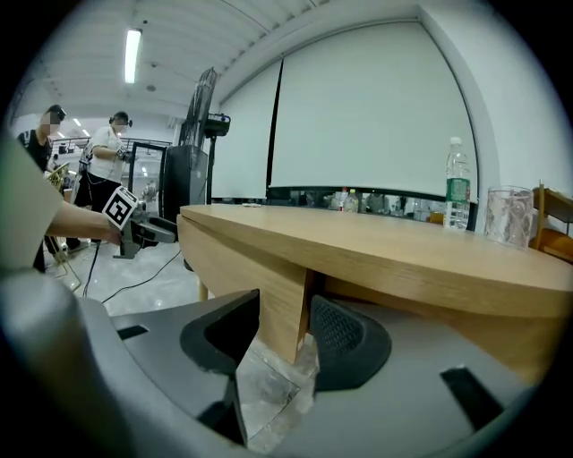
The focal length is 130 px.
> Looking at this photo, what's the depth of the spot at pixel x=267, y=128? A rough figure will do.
~132 centimeters
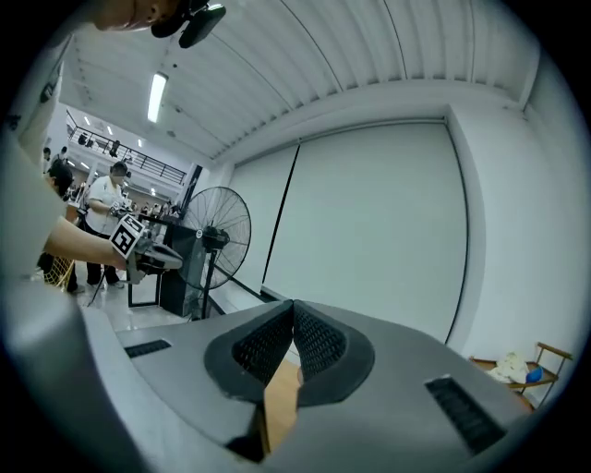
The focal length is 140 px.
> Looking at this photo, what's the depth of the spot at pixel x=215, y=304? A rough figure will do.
~166 centimeters
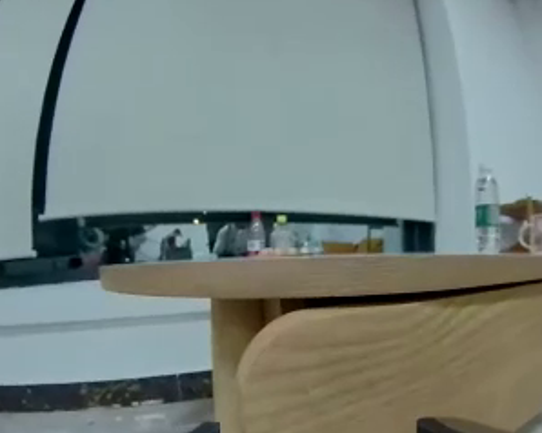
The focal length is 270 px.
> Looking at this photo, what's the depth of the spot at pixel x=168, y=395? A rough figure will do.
~72 centimeters
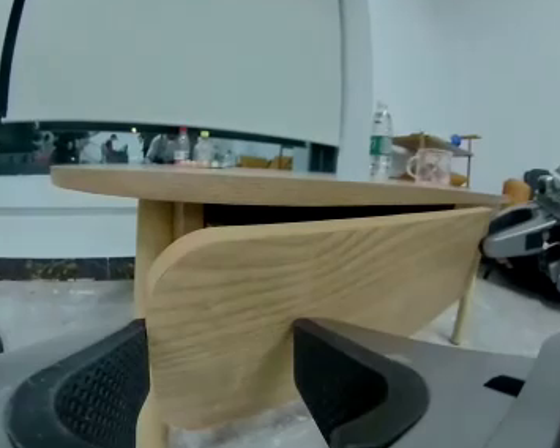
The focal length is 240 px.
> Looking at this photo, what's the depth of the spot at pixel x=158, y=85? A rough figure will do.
~81 centimeters
